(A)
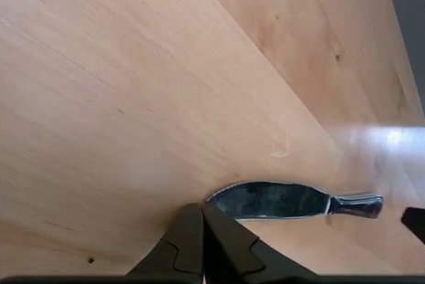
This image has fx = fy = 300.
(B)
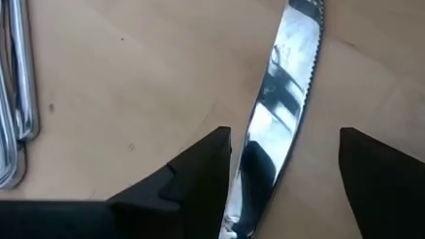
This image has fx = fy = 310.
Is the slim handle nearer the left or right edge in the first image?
right
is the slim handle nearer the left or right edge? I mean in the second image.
left
